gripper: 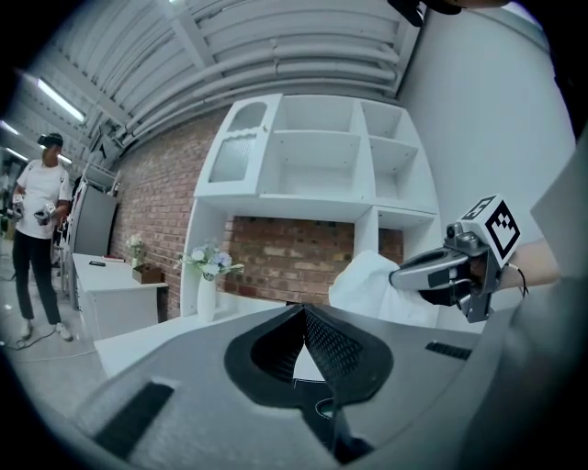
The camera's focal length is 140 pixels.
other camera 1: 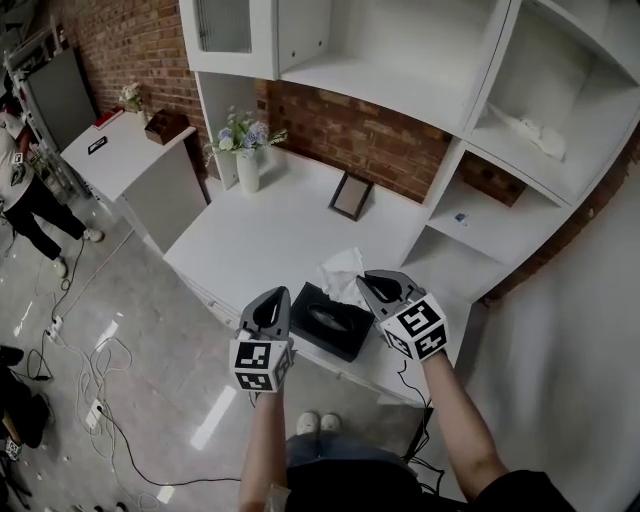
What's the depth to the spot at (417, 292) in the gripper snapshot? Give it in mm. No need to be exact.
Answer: 155 mm
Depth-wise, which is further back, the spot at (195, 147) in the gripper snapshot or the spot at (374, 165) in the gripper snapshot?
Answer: the spot at (195, 147) in the gripper snapshot
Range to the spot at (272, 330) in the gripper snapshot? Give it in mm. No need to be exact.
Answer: 67 mm
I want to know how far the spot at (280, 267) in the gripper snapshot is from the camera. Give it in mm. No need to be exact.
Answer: 705 mm
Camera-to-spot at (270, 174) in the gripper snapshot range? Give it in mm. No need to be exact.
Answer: 559 mm
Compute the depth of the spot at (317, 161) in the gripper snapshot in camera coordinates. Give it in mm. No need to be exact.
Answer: 669 mm
